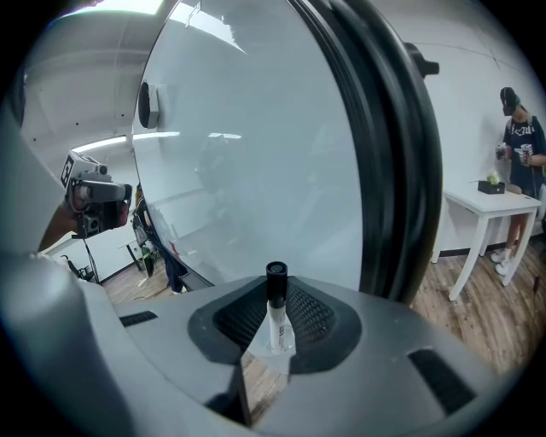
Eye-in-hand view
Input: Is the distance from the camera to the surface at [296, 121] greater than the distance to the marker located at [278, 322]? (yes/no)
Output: No.
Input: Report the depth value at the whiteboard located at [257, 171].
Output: 100 mm.
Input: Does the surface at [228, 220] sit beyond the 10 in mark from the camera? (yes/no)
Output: No.
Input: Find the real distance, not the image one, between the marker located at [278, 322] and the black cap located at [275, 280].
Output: 56 mm.
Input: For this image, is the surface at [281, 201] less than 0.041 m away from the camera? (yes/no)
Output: No.
